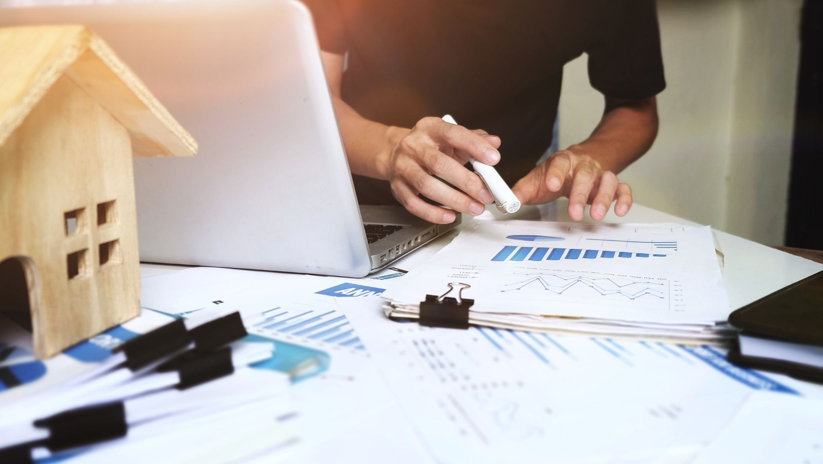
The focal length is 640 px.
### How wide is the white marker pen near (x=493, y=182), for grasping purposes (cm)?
1.7 centimetres

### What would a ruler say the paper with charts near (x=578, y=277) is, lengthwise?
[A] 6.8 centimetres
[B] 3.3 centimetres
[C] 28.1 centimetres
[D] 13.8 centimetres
C

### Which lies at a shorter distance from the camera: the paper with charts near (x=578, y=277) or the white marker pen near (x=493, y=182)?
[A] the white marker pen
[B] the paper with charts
B

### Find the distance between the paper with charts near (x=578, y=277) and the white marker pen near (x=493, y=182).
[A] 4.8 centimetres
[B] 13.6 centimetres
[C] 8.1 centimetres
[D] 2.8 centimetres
B

